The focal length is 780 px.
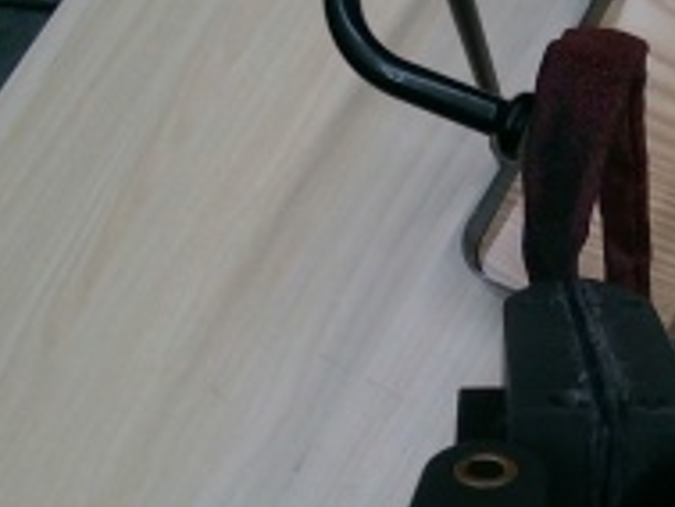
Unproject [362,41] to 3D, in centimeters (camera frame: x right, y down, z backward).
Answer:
(0.6, -4.2, -15.8)

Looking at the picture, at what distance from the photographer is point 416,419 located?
324mm

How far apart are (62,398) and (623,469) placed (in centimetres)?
35.3

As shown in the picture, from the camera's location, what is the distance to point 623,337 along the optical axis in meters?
0.098

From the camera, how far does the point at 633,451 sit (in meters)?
0.077

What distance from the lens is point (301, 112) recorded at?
1.280 ft

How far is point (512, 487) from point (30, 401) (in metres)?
0.366

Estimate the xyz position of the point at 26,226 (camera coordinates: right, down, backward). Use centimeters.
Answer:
(-15.2, -1.3, -43.0)

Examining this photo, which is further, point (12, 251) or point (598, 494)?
point (12, 251)

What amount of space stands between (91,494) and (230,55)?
22.1cm

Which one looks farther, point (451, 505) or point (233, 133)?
point (233, 133)

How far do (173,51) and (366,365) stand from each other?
20.2 centimetres

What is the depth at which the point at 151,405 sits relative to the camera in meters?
0.372

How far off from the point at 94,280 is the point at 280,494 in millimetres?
144

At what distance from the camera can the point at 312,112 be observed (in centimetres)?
38.8

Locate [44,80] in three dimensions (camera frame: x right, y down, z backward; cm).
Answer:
(-15.1, -9.2, -45.8)

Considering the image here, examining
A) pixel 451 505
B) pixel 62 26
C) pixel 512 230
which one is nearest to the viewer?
pixel 451 505

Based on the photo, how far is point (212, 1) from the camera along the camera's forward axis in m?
0.432

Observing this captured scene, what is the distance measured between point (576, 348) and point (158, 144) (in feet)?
1.142

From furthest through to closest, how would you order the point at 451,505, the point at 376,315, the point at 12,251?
the point at 12,251 > the point at 376,315 > the point at 451,505

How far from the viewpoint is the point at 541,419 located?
0.261 ft

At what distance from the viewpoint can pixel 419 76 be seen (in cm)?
15.1
